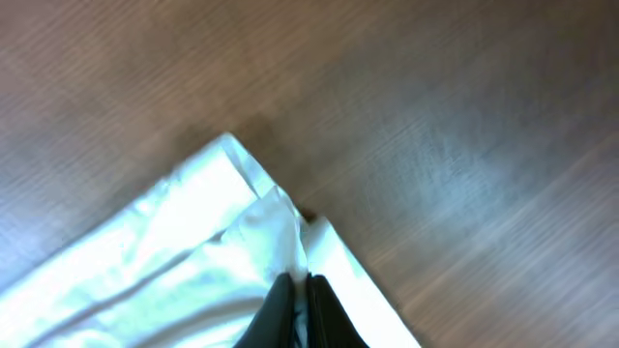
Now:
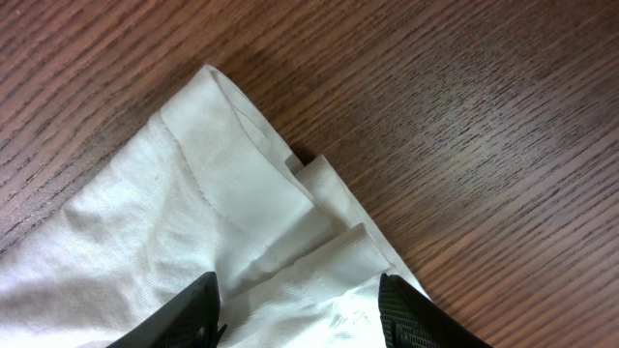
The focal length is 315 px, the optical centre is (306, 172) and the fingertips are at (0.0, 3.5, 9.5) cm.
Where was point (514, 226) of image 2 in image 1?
[476, 268]
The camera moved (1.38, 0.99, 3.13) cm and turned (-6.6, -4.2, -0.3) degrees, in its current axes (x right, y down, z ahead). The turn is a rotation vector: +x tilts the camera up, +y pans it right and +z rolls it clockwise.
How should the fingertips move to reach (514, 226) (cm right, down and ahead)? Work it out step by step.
Match in image 1: (476, 268)
Lens distortion: small
Corrected for the turn = (476, 268) rotated by (6.6, 4.2, 0.3) degrees = (501, 234)
Shift in x = 501 - 514 = -13 px
Pixels from centre = 501 - 306 = 195 px
Depth = (focal length * move right - pixels from centre * move ahead) / shift = (315 * 1.38 - 195 * 3.13) / (-13) = (434.7 - 610.35) / (-13) = -175.65 / (-13) = 13.5 cm
Right of the camera = (x - centre x) * depth / focal length = (514 - 306) * 13.5 / 315 = 8.9 cm
Down from the camera = (y - centre y) * depth / focal length = (226 - 172) * 13.5 / 315 = 2.3 cm
Offset = (right, down, depth) - fingertips = (8.9, 2.3, 13.5) - (0.0, 3.5, 9.5) = (8.9, -1.2, 4.0) cm
Is that point where the fingertips would close? no
